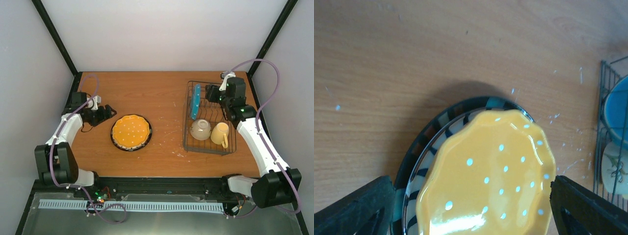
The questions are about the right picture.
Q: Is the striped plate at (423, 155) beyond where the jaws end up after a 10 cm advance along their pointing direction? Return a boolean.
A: false
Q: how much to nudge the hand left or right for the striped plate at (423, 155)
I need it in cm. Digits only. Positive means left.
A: 4.3
